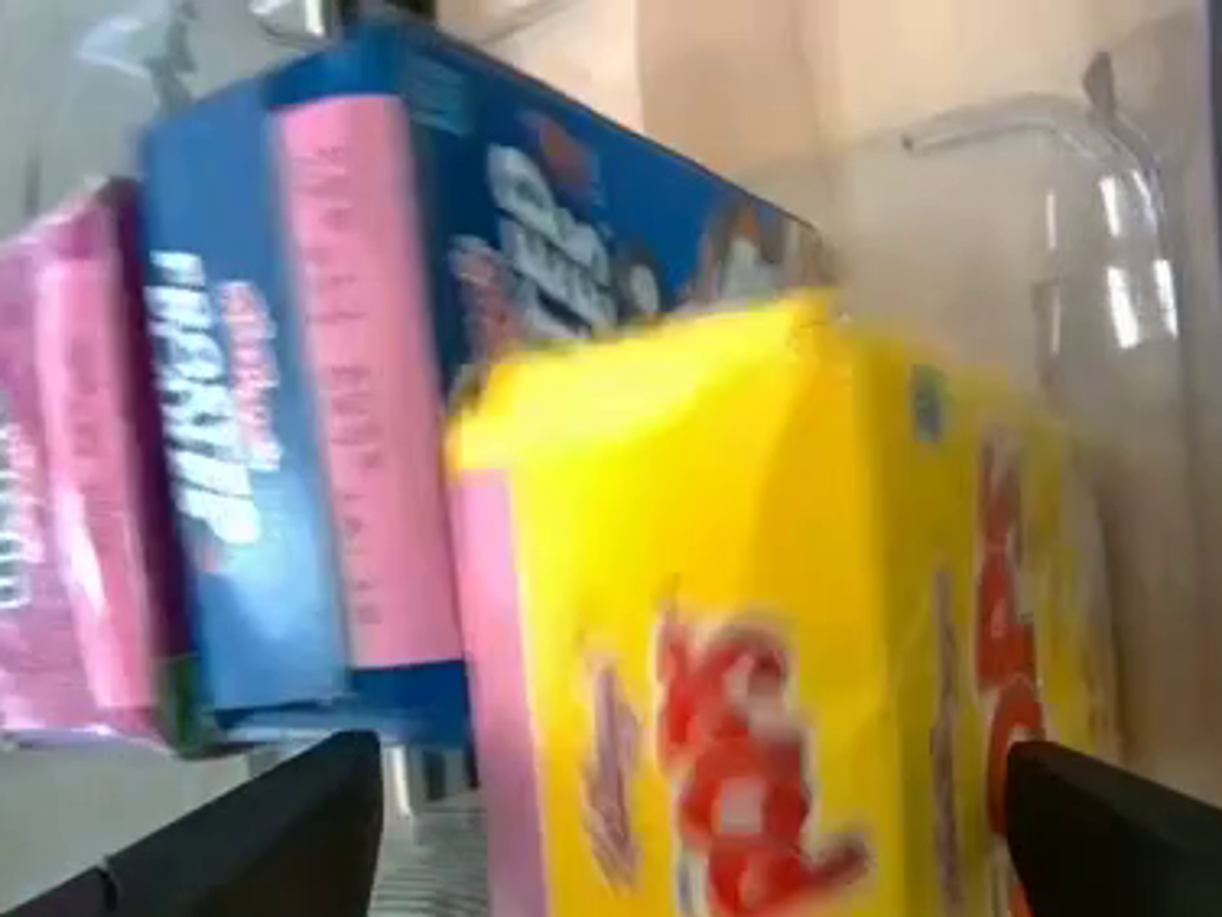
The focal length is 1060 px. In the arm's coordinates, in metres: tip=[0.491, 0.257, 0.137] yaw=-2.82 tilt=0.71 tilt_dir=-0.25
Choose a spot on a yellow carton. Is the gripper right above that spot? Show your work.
Yellow carton: pixel (784, 717)
Going straight down, the gripper lands at: (697, 778)
Gap right in the picture ≈ 0.023 m
Gap up in the picture ≈ 0.010 m
Picture right, in the arm's axes = (cos(yaw), sin(yaw)) = (cos(-2.82), sin(-2.82)) = (-0.949, -0.316)
Picture up, in the arm's axes = (-sin(yaw), cos(yaw)) = (0.316, -0.949)
Move = gap right × picture right + gap up × picture up = 0.023 × (-0.949, -0.316) + 0.010 × (0.316, -0.949) = (-0.019, -0.017) m
New position = tip + move = (0.491, 0.257) + (-0.019, -0.017) = (0.472, 0.240) m
Length of the move = √((-0.019)² + (-0.017)²) = 0.025 m
Lined up (within 0.02 m)? 0.025 ≥ 0.02, so no
